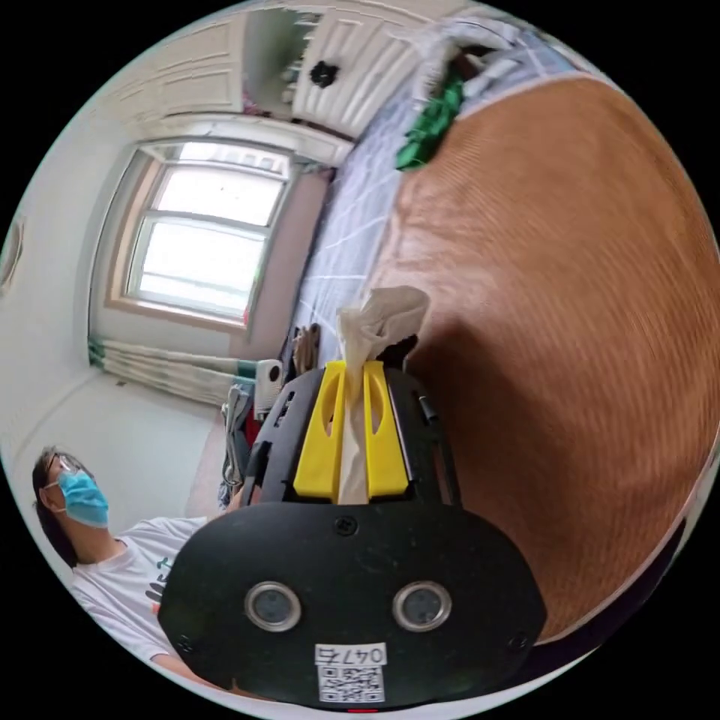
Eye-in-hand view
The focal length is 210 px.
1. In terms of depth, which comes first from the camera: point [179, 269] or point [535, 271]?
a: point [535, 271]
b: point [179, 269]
a
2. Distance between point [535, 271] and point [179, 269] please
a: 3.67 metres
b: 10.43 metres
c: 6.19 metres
a
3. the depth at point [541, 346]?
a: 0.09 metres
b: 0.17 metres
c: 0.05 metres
b
